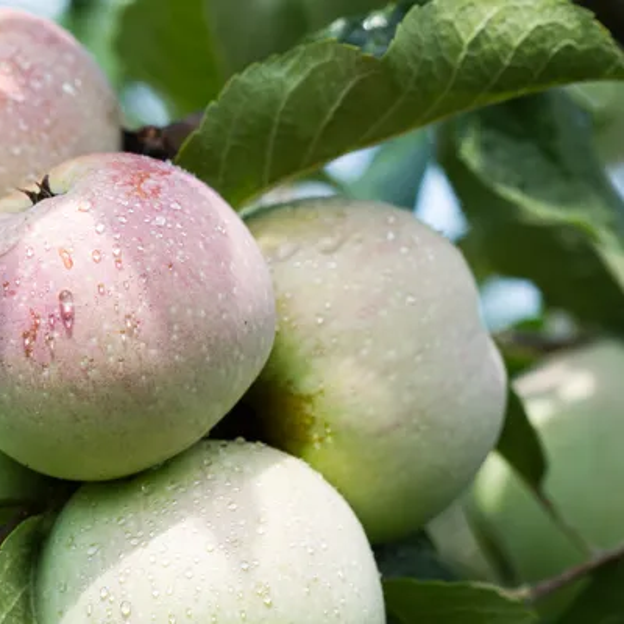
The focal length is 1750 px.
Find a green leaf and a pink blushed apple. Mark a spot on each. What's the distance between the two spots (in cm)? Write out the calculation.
Green leaf: pixel (521, 445), depth ≈ 46.3 cm
Pink blushed apple: pixel (105, 315), depth ≈ 33.4 cm
Difference across the image ≈ 11.2 cm
Depth difference = 46.3 - 33.4 = 12.9 cm
Distance = sqrt(difference across the image^2 + depth difference^2) = sqrt(11.2^2 + 12.9^2) = 17.1 cm
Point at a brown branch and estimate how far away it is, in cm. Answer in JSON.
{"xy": [161, 138], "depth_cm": 40.8}
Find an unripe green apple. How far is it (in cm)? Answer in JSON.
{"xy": [378, 359], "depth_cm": 37.5}
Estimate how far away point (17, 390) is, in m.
0.337
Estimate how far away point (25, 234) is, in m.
0.341
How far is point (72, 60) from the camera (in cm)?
39.9
